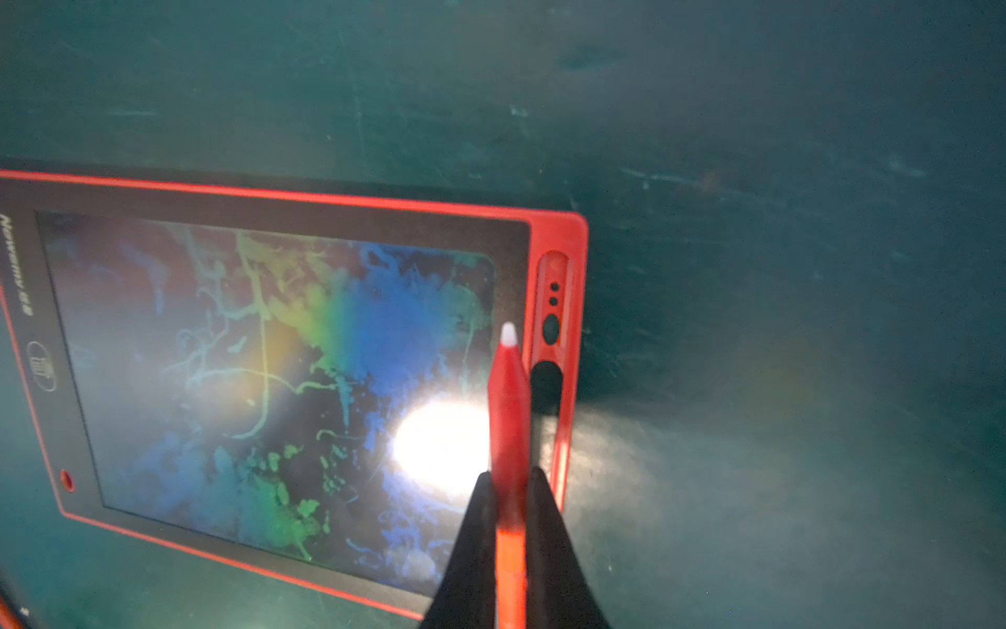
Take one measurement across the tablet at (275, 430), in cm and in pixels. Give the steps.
Real size ~ 14.5 cm
Endpoints: (265, 574), (294, 192)
Size in the image = sqrt((294 - 265)**2 + (574 - 192)**2) = 383 px
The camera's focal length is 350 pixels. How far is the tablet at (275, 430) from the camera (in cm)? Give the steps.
Distance from the camera = focal length * real size / size in the image = 350 * 14.5 / 383 = 13.3 cm
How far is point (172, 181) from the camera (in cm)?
11.7
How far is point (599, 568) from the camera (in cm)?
11.7
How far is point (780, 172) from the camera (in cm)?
8.5
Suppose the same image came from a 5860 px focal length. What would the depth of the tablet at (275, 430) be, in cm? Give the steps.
Distance from the camera = focal length * real size / size in the image = 5860 * 14.5 / 383 = 221.9 cm
